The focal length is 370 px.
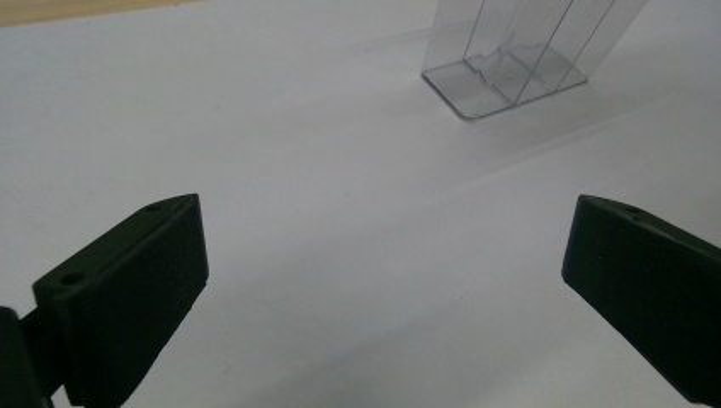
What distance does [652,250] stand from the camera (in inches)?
2.82

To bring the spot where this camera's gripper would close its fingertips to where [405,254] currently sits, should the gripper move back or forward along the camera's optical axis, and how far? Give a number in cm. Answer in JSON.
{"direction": "forward", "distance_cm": 7.5}

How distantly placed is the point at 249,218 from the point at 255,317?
0.05 metres

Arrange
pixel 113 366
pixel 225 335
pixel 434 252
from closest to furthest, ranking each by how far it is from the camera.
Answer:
pixel 113 366, pixel 225 335, pixel 434 252

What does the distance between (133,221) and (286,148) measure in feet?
0.49

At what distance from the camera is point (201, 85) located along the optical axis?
0.811ft

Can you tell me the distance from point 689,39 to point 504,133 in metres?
0.25

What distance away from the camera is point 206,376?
14.7 centimetres

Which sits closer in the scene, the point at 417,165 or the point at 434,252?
the point at 434,252

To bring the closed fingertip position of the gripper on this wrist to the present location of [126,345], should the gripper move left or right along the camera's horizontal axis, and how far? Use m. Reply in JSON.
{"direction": "left", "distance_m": 0.051}

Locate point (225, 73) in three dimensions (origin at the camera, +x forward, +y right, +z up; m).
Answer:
(0.256, -0.094, 0.091)

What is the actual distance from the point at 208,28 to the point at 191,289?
268mm

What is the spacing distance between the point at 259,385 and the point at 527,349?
117 millimetres

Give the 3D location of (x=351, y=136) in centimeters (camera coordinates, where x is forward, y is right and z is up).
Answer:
(23.1, -0.6, 4.2)

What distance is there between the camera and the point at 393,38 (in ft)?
0.98

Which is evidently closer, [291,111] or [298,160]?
[298,160]

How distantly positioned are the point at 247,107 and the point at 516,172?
0.571 ft

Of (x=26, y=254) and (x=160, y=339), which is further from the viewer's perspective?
(x=26, y=254)

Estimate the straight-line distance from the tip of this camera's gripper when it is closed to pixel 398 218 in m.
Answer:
0.09

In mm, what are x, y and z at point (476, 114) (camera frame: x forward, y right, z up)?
(252, 79, 61)

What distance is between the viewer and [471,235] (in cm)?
19.6

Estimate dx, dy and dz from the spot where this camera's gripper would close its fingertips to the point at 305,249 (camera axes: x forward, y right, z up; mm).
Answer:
(72, -37, -20)

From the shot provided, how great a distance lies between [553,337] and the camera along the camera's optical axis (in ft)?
0.55

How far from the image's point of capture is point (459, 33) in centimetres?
23.4

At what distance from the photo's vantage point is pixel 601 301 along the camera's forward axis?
0.275 feet

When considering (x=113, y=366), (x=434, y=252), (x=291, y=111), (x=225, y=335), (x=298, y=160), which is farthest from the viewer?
(x=291, y=111)

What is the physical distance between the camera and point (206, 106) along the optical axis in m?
0.24
